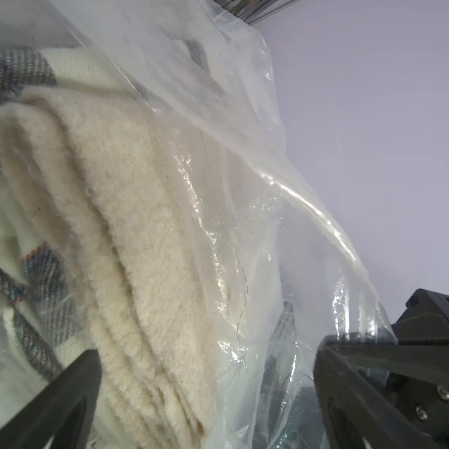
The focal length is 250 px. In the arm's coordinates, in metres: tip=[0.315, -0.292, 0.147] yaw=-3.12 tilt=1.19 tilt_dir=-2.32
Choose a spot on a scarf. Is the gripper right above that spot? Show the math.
Scarf: at (137, 252)
Where the gripper would land: (64, 339)
Error right in the picture ≈ 0.017 m
Error up in the picture ≈ 0.047 m
Picture right, in the arm's axes = (cos(yaw), sin(yaw)) = (cos(-3.12), sin(-3.12)) = (-1.000, -0.022)
Picture up, in the arm's axes = (-sin(yaw), cos(yaw)) = (0.022, -1.000)
Move = error right * picture right + error up * picture up = 0.017 * (-1.000, -0.022) + 0.047 * (0.022, -1.000) = (-0.016, -0.047) m
Goal = tip + move = (0.315, -0.292) + (-0.016, -0.047) = (0.299, -0.339) m
Distance to move = sqrt((-0.016)^2 + (-0.047)^2) = 0.050 m
Lined up (within 0.02 m)? 0.050 >= 0.02, so no
